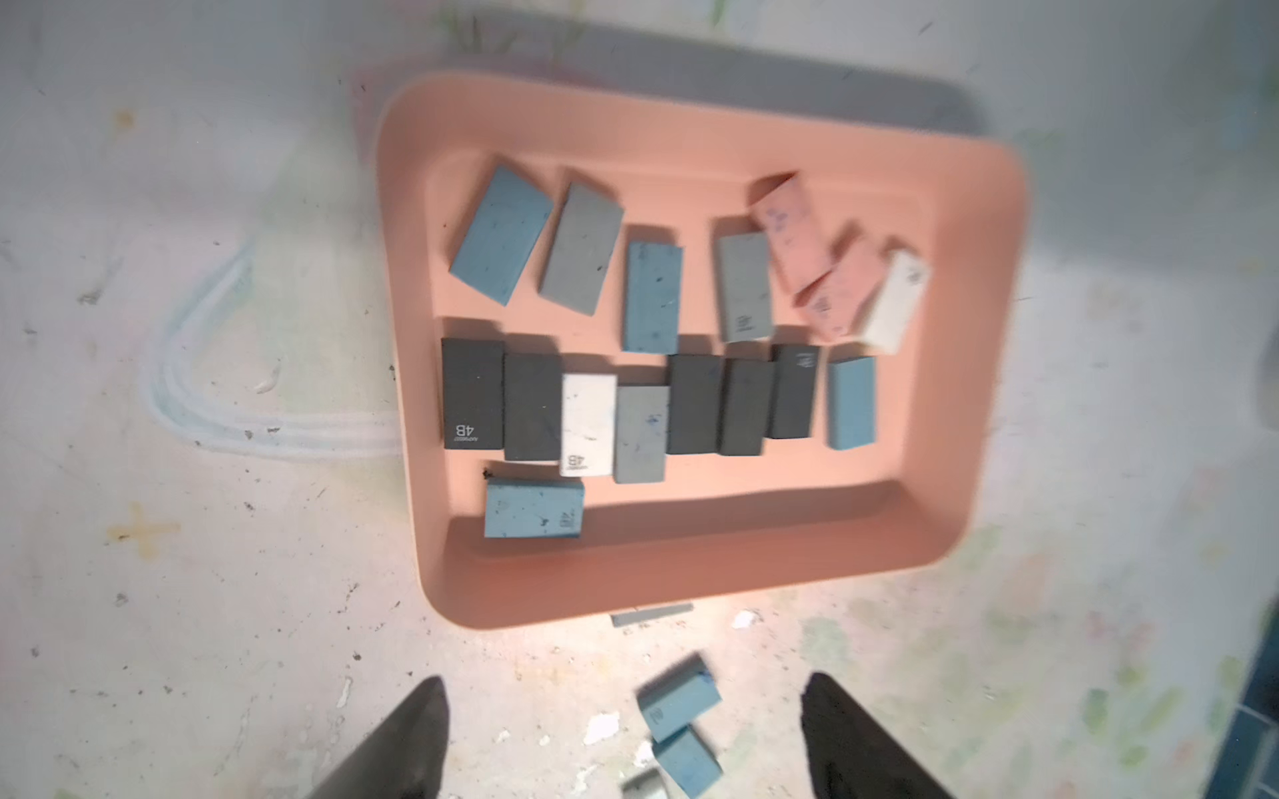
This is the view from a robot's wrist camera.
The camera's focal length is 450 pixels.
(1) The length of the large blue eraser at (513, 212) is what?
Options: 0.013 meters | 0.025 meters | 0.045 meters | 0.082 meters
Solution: 0.045 meters
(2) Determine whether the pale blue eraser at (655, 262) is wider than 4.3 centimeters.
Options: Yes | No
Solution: No
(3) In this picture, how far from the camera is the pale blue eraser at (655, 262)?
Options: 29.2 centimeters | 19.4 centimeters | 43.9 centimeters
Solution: 19.4 centimeters
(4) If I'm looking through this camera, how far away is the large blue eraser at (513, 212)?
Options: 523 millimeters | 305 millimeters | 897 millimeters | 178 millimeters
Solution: 178 millimeters
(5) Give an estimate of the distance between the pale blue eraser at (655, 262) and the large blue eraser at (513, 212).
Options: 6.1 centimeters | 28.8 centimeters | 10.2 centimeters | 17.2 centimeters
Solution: 6.1 centimeters
